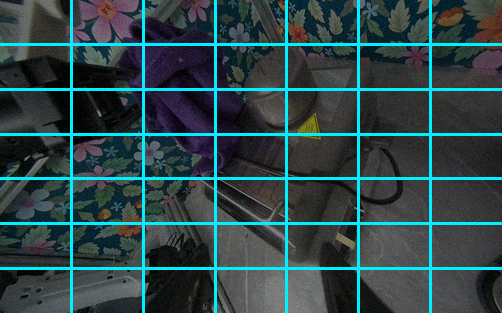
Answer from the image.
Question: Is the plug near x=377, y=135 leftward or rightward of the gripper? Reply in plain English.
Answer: That's right.

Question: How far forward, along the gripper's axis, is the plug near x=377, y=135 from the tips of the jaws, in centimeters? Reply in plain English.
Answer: The plug near x=377, y=135: 11.3 cm.

